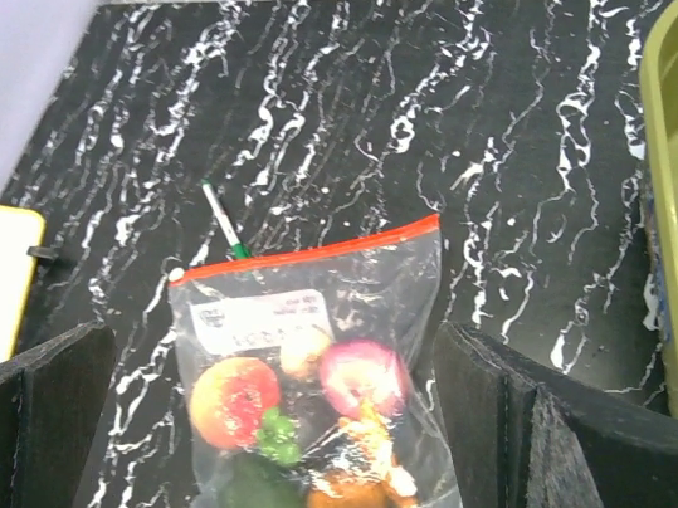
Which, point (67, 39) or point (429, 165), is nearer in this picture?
point (429, 165)

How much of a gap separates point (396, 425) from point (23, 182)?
632mm

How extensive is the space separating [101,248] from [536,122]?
0.504 meters

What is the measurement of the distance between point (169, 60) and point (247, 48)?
0.122 meters

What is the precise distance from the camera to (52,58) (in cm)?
81.2

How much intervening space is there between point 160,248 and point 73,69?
38.4cm

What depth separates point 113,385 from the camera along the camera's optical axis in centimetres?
56.9

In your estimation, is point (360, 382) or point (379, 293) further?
point (379, 293)

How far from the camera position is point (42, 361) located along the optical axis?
0.104 m

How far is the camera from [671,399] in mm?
380

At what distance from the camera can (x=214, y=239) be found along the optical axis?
0.597m

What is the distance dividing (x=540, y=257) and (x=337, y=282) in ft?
0.579

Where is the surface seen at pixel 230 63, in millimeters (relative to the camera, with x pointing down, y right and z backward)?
(-243, -139, -694)

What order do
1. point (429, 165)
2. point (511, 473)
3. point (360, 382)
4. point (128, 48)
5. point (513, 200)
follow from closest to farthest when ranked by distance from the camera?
point (511, 473), point (360, 382), point (513, 200), point (429, 165), point (128, 48)

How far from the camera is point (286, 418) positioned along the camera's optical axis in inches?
17.54

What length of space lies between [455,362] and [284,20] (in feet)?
2.135

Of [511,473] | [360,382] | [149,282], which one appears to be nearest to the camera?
[511,473]

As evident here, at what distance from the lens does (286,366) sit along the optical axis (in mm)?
472

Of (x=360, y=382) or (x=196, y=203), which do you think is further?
(x=196, y=203)

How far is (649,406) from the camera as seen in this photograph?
40.9 cm

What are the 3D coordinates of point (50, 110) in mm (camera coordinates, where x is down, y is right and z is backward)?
(-215, -429, -787)

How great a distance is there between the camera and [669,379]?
0.375 m

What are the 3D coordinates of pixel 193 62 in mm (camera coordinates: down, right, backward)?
(-255, -195, -720)
